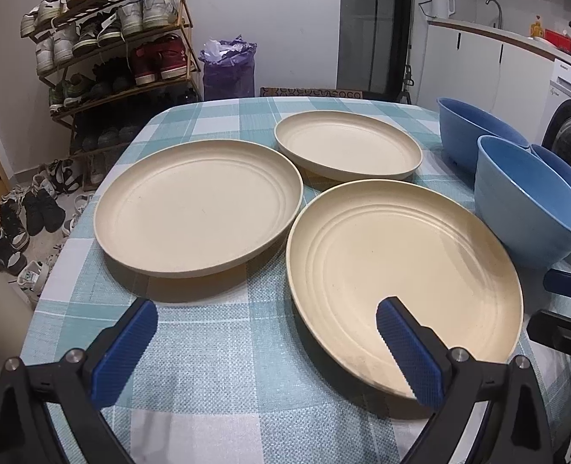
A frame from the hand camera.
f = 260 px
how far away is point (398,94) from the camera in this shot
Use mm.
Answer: 1694
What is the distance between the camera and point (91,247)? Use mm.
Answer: 196
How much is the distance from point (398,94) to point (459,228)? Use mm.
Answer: 1952
